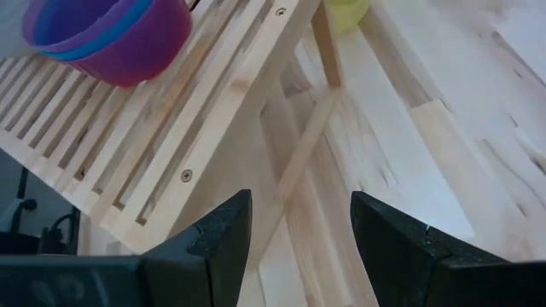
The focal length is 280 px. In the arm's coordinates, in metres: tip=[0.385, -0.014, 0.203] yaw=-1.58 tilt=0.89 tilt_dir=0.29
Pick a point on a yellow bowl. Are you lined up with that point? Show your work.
Yellow bowl: pixel (347, 14)
Spot straight below the gripper: (358, 262)
Error right in the picture ≈ 0.034 m (measured parallel to the ground, though from here the point appears left of the landing spot)
Error up in the picture ≈ 0.349 m
Picture right, in the arm's axes = (cos(yaw), sin(yaw)) = (cos(-1.58), sin(-1.58)) = (-0.009, -1.000)
Picture up, in the arm's axes = (-sin(yaw), cos(yaw)) = (1.000, -0.009)
Move = error right * picture right + error up * picture up = 0.034 * (-0.009, -1.000) + 0.349 * (1.000, -0.009) = (0.349, -0.037) m
Target = tip + move = (0.385, -0.014) + (0.349, -0.037) = (0.734, -0.051) m
Distance to move = sqrt(0.349^2 + (-0.037)^2) = 0.351 m
Lined up (within 0.02 m)? 0.351 >= 0.02, so no
